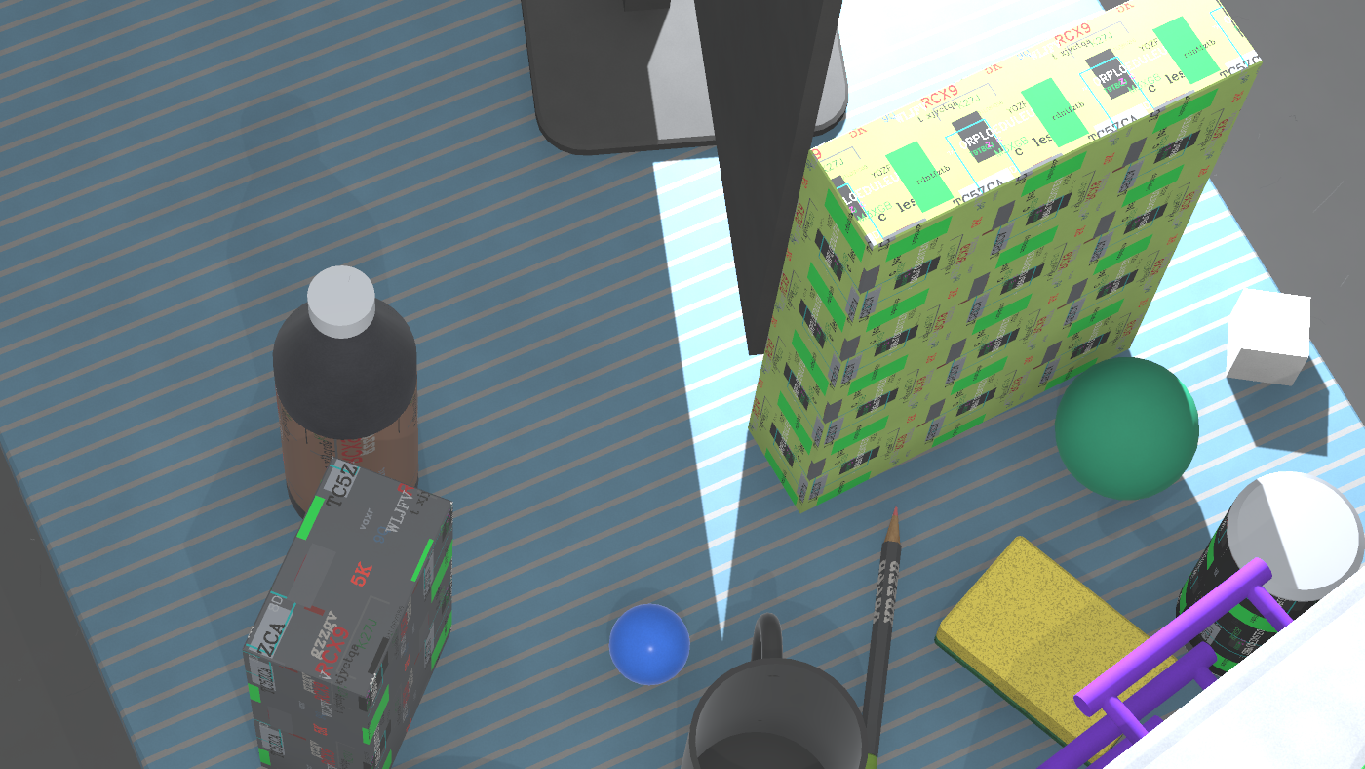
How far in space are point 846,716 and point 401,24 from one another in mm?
483

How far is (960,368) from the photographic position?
60.00 inches

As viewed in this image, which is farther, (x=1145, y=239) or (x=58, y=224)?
(x=58, y=224)

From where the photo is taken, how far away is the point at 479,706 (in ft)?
5.037

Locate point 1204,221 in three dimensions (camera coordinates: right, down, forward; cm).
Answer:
(28.1, -8.8, 167.9)

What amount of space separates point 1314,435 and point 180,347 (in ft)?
1.936

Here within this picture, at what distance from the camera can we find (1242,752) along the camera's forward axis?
1.211 metres

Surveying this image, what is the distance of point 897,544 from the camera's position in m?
1.577

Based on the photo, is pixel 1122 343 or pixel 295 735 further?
pixel 1122 343

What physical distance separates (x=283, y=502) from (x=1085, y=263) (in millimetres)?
419

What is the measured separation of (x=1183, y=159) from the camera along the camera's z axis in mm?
1433

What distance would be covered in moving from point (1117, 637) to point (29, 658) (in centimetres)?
104.7

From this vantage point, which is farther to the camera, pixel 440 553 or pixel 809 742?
pixel 809 742

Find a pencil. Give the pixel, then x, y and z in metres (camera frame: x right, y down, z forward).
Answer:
[881, 638], at (0.099, 0.126, 1.555)

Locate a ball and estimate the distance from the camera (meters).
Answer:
(1127, 428), 1.548 meters

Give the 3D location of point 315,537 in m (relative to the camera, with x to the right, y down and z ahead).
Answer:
(-0.163, 0.068, 1.389)

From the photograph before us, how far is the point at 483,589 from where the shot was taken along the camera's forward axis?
156.1 centimetres

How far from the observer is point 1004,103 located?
1358 millimetres

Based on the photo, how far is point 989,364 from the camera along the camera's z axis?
154.2cm
